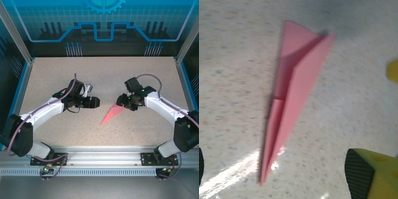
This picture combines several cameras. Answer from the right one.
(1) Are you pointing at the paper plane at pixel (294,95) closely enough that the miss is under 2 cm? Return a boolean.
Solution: false
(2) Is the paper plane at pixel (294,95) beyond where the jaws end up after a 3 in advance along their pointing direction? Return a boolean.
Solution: true
